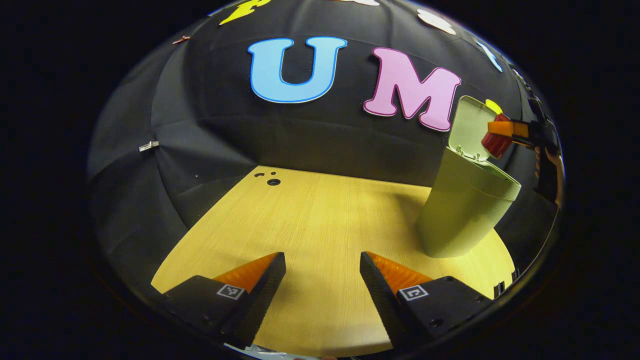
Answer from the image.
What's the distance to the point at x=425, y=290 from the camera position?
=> 61 mm
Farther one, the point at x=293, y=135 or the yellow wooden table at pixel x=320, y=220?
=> the point at x=293, y=135
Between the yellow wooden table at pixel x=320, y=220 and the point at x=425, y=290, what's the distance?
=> 405 mm
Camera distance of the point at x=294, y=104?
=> 485 mm
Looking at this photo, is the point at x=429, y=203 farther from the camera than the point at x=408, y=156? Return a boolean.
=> false
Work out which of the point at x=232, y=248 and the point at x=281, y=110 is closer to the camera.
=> the point at x=232, y=248
